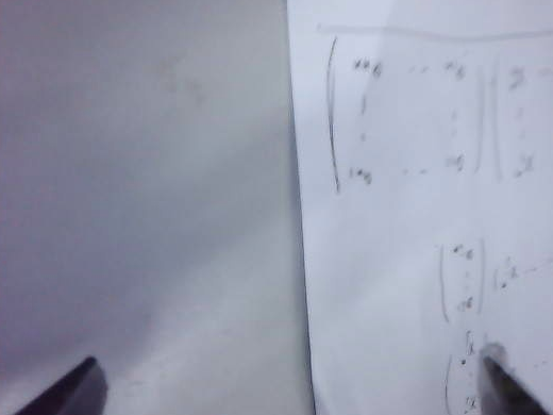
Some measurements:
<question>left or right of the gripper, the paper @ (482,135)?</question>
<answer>right</answer>
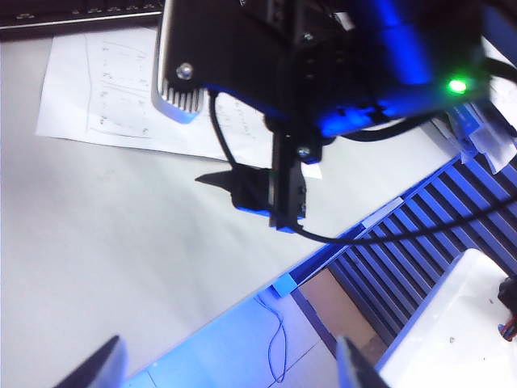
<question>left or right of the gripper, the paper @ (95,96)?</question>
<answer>left</answer>
